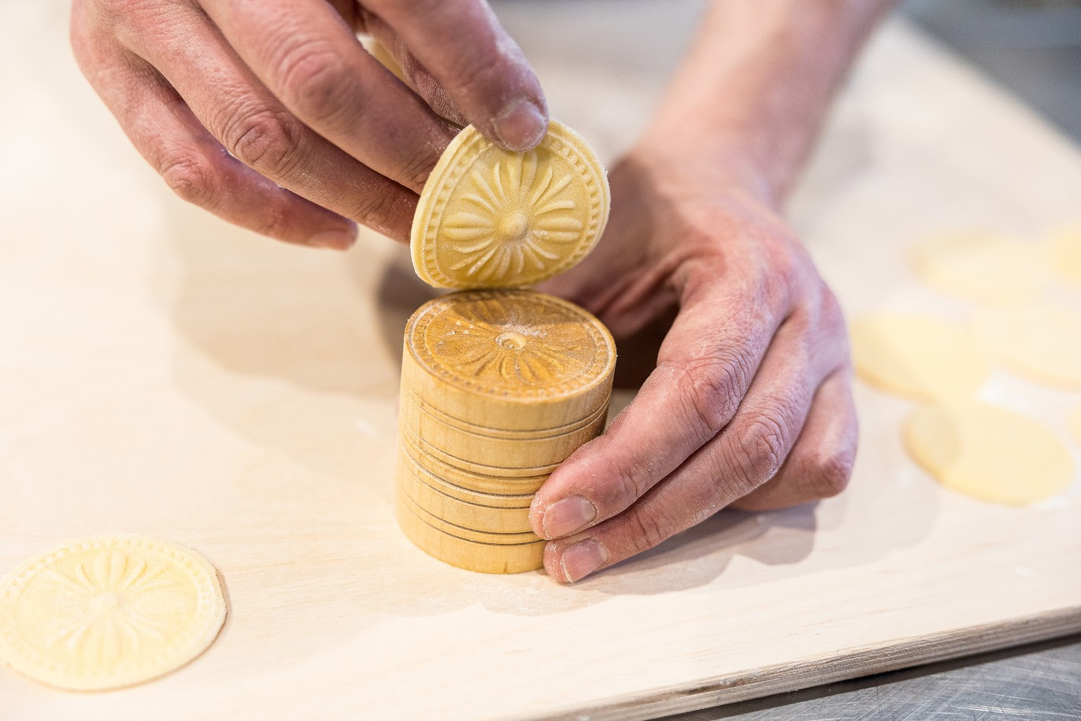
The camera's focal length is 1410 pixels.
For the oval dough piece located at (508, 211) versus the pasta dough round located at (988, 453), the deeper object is the pasta dough round.
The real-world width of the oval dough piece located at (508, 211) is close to 0.057 metres.
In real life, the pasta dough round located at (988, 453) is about 0.057 metres long.
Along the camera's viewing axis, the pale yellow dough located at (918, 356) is 0.514 metres out.
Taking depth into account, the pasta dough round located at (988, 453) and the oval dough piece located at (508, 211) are 0.189 metres apart.
